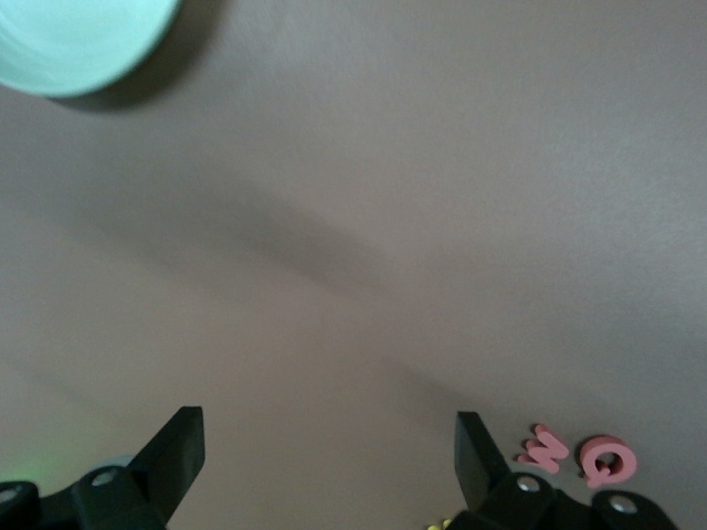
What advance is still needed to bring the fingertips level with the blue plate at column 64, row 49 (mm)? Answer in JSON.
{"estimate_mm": 117}
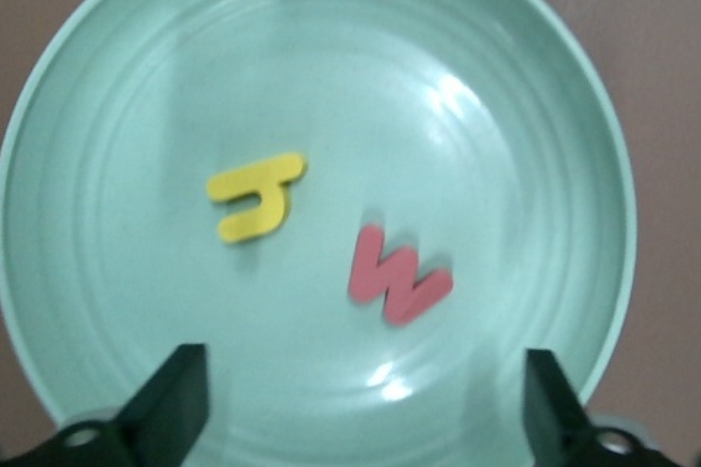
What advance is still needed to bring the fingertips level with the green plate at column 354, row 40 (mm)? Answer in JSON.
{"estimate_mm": 41}
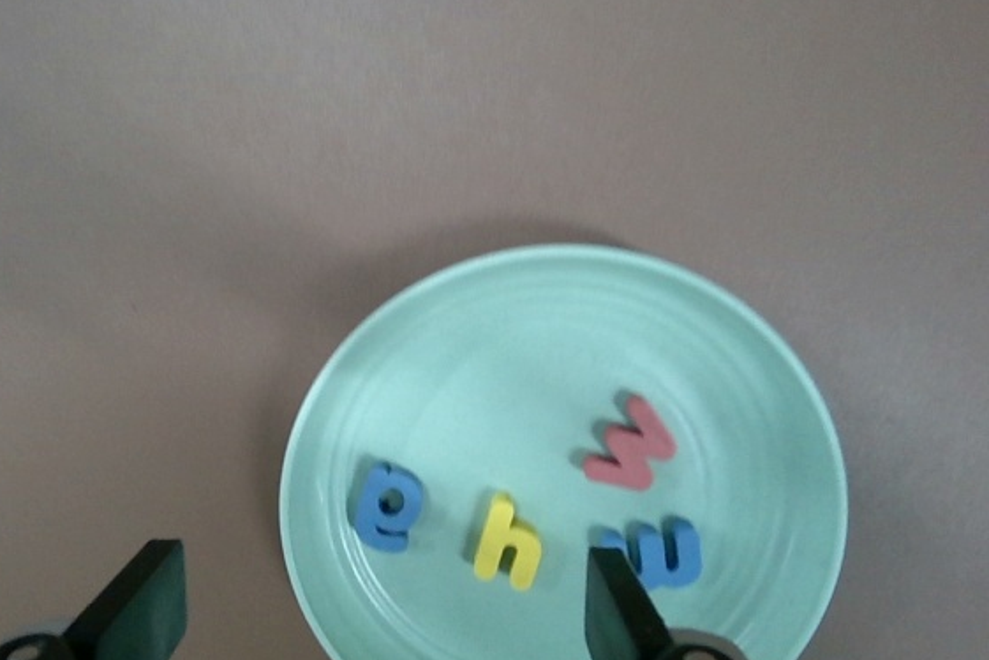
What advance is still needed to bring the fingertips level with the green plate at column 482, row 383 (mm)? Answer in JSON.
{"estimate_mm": 98}
